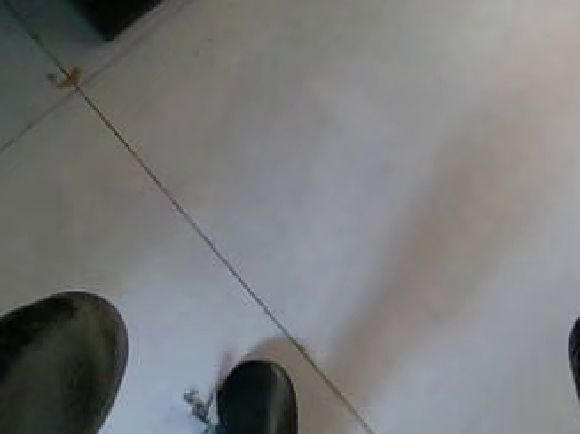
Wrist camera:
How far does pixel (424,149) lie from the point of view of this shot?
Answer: 67.2 cm.
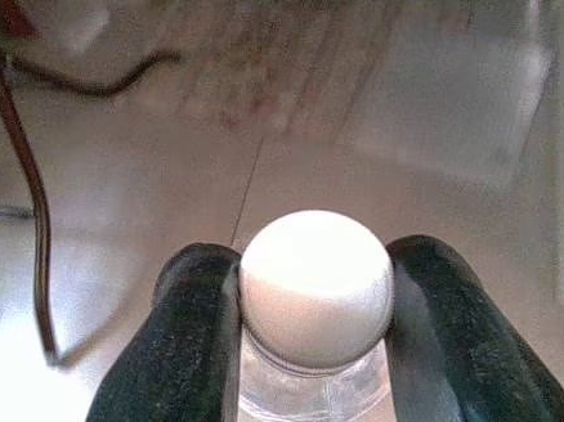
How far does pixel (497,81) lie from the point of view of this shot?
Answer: 92.6 cm.
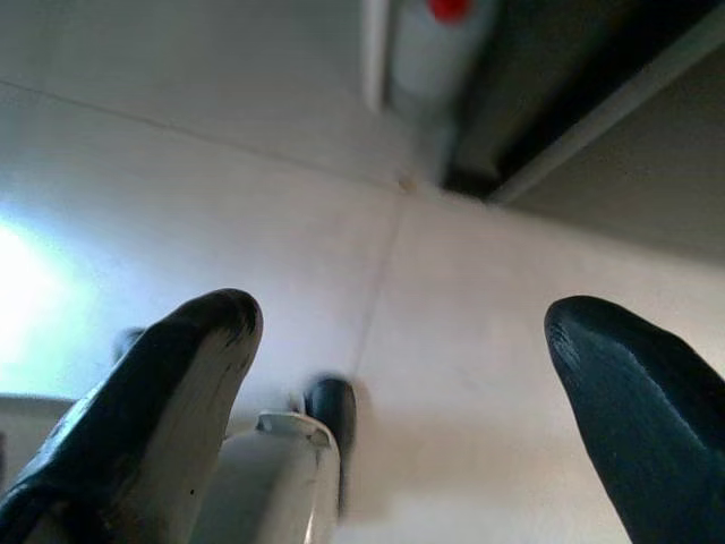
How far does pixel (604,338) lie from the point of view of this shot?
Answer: 8.0 cm.
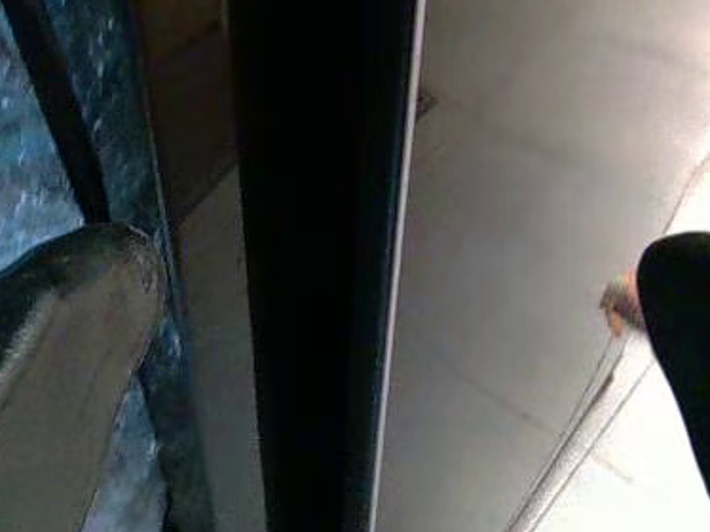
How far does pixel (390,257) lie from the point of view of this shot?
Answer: 15.2 cm.
